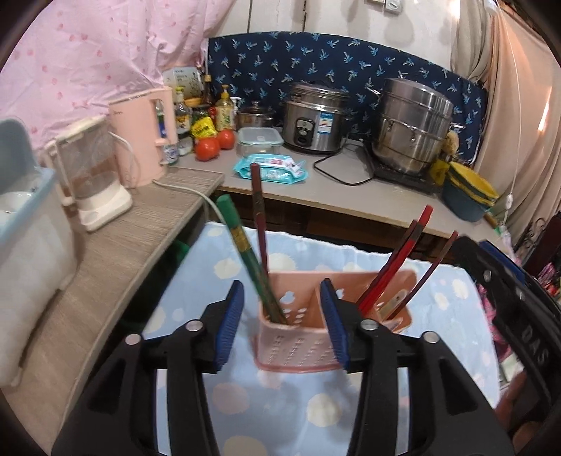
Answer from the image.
<question>Give a pixel on a pink slotted utensil holder, and its distance along the optical axis in inches.</question>
<answer>309,347, 7.4 in</answer>
<question>Where in the image do you see the pink kettle, and how far from the camera (in inches)?</question>
<answer>140,137, 16.1 in</answer>
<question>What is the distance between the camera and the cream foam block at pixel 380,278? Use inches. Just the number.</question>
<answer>not in view</answer>
<question>Give me the depth of the blue dotted cloth at pixel 280,410. Use inches. Just the number.</question>
<answer>8.0</answer>
<question>Is the point at 119,267 at a shallower depth than the point at 368,82? (Y/N)</question>
<answer>Y</answer>
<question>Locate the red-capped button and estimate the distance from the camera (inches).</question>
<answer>not found</answer>
